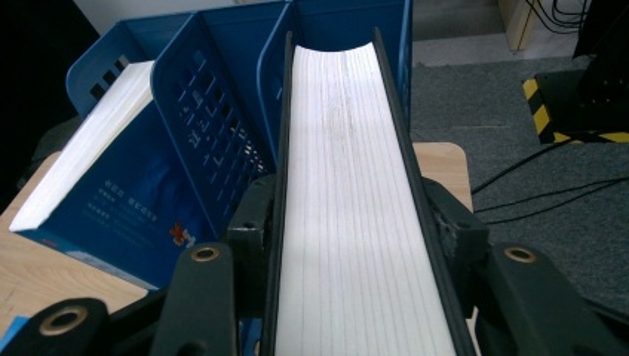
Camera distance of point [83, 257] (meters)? approximately 0.232 meters
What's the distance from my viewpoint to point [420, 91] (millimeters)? approximately 1377 millimeters
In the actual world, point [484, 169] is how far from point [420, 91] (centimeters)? approximately 45.9 centimeters
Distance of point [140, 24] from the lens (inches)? approximately 11.1 inches
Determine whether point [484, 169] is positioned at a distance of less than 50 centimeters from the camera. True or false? false
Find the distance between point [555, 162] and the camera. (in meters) approximately 1.063 meters
